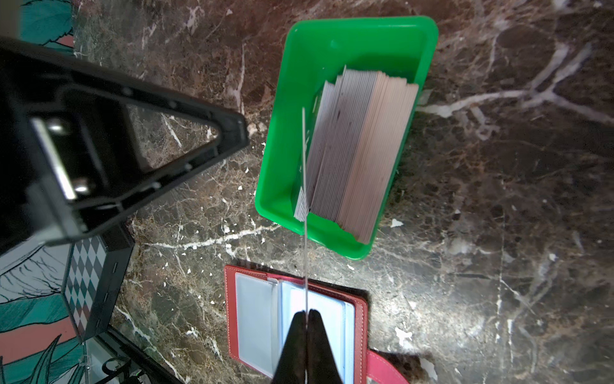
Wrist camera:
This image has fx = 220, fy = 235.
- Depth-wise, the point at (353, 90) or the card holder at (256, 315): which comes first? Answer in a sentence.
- Comparing the point at (353, 90) with the card holder at (256, 315), the nearer to the camera is the point at (353, 90).
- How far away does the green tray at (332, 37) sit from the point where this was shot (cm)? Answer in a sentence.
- The green tray at (332, 37) is at a depth of 14.3cm.
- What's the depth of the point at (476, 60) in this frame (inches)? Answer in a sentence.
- The point at (476, 60) sits 5.2in from the camera.
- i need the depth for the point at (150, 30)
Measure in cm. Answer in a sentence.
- The point at (150, 30) has a depth from the camera of 30.6cm.
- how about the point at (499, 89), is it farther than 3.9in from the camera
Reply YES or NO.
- YES
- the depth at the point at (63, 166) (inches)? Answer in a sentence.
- From the viewpoint of this photo, the point at (63, 166) is 3.1in away.
